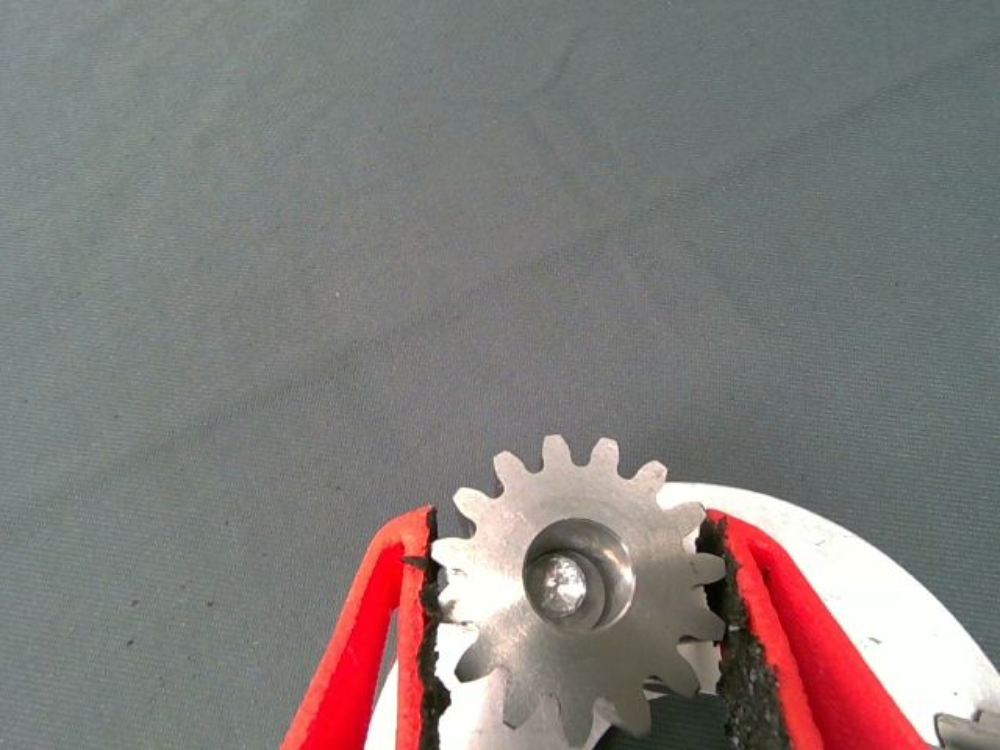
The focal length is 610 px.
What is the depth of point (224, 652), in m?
0.138
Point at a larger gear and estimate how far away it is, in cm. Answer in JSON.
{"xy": [567, 519], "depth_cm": 8.3}
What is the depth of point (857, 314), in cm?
16.0
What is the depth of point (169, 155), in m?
0.189
